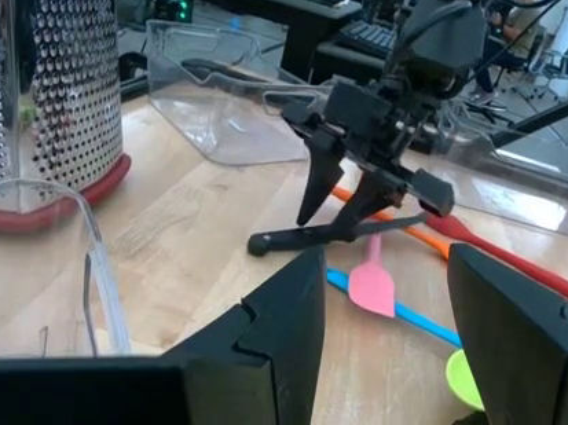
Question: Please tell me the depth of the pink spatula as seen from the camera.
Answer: 35.7 centimeters

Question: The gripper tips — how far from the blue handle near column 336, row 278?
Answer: 26.7 centimeters

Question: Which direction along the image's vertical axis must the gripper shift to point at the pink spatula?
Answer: down

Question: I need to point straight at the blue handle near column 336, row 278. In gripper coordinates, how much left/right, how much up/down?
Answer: left: 1.6 centimeters and down: 14.5 centimeters

